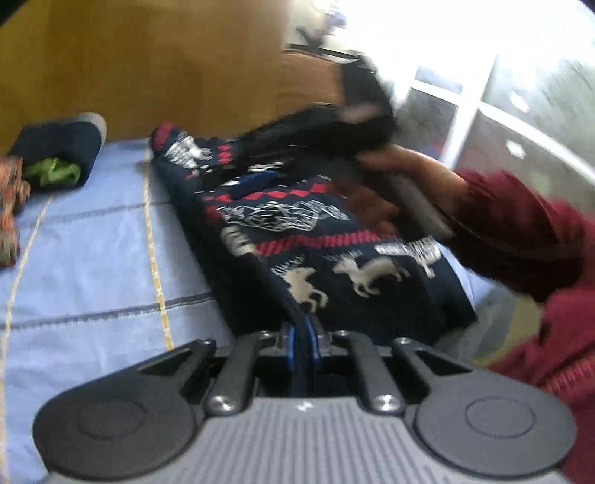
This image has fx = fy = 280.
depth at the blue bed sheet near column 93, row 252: 19.6 centimeters
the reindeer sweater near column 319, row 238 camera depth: 29.6 centimeters
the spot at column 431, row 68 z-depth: 59.5 centimeters
